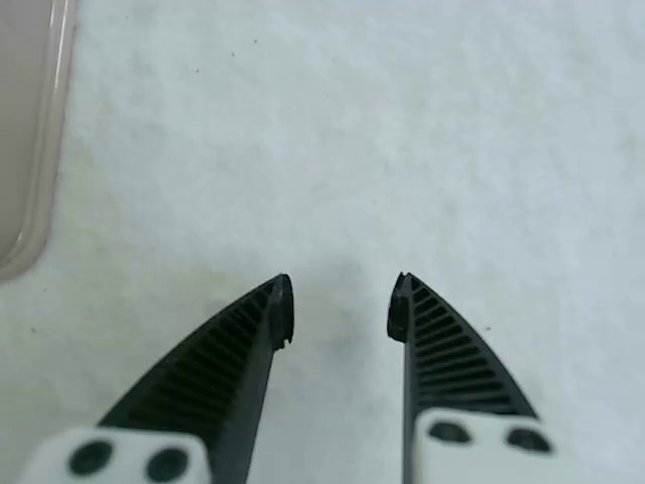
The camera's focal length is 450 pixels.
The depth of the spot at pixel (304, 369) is 190 millimetres.
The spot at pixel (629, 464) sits 198 millimetres from the camera.
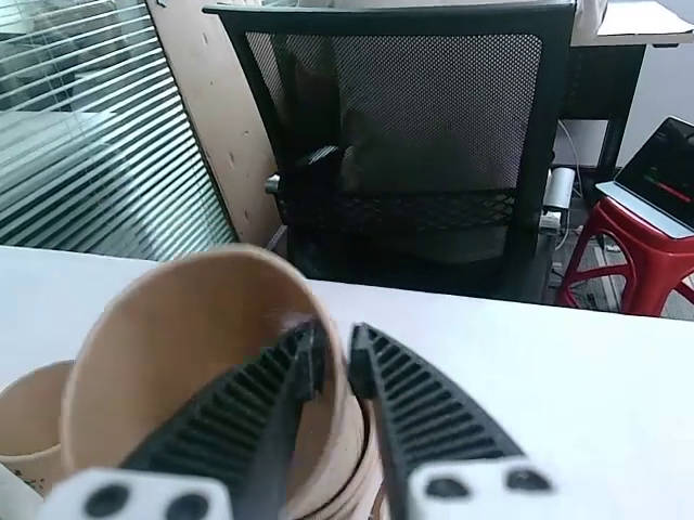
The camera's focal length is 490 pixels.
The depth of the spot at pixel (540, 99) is 583 millimetres.
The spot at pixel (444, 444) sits 89 millimetres from the camera.
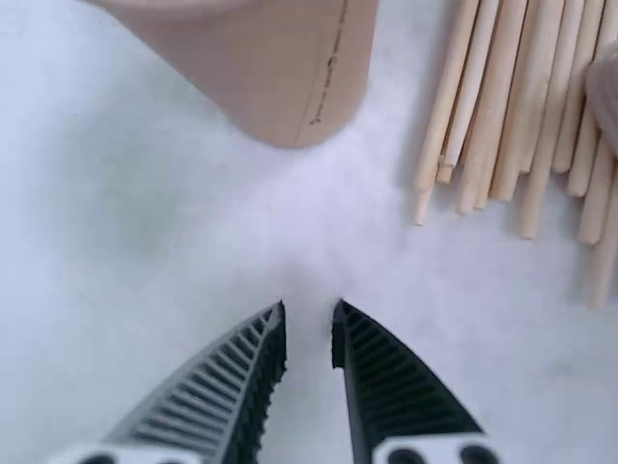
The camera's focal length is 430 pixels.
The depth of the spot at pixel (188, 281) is 158 millimetres.
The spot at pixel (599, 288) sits 131 millimetres from the camera.
